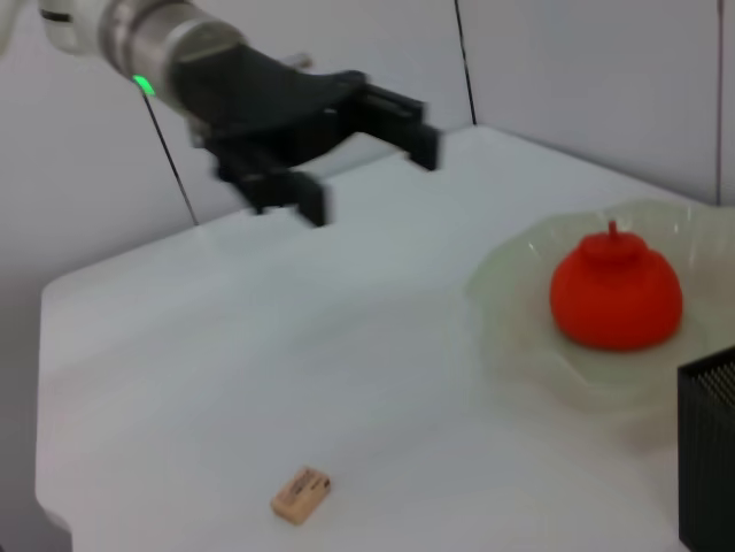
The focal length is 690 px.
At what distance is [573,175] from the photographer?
75.3 cm

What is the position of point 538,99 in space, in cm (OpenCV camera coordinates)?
(19.3, -21.2, 83.1)

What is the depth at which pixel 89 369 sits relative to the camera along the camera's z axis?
0.625 meters

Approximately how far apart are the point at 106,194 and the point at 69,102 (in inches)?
4.35

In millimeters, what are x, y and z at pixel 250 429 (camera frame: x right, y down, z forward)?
(-89, 108, 497)

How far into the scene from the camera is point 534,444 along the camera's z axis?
16.56 inches

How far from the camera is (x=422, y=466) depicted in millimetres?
426

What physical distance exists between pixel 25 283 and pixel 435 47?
1.937 ft

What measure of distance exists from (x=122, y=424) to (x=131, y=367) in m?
0.081

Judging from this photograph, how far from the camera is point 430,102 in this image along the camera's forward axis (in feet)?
3.122

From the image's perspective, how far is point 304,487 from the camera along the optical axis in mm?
417

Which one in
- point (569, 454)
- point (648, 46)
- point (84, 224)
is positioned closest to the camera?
point (569, 454)

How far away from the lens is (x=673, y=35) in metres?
0.613

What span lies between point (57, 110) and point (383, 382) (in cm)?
51.5

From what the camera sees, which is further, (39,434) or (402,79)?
(402,79)

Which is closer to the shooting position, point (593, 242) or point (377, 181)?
point (593, 242)

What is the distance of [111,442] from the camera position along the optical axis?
523mm

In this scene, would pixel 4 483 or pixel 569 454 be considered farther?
pixel 4 483

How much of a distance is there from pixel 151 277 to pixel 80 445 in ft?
0.880

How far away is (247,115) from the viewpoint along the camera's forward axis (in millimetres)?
376

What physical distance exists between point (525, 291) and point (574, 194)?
0.236m

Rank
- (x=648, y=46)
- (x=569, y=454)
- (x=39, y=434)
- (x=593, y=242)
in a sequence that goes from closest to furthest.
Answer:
(x=569, y=454), (x=593, y=242), (x=39, y=434), (x=648, y=46)

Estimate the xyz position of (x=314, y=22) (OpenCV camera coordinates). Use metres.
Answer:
(-0.075, -0.311, 0.852)
